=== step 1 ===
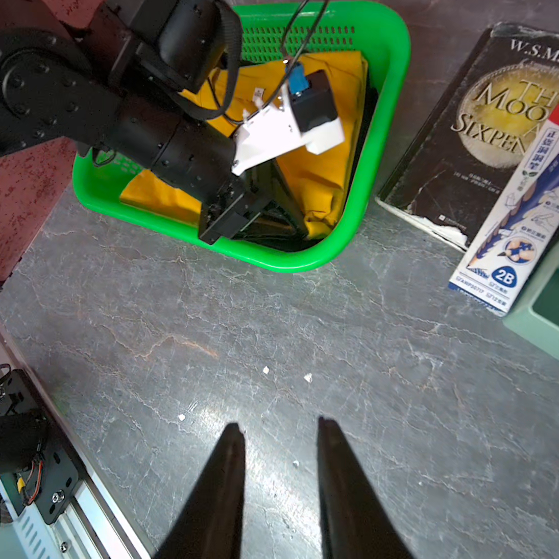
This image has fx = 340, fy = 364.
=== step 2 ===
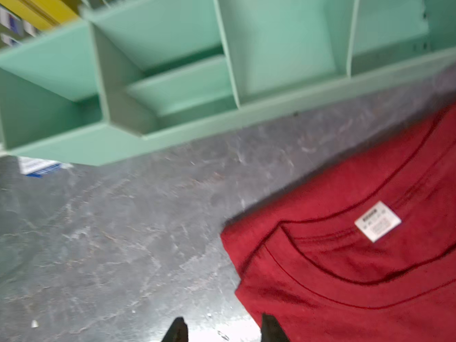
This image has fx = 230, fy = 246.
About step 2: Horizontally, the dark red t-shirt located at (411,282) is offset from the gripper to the right.
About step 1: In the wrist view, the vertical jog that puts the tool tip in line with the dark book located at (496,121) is 4 centimetres up.
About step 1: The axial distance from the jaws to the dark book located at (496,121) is 30 centimetres.
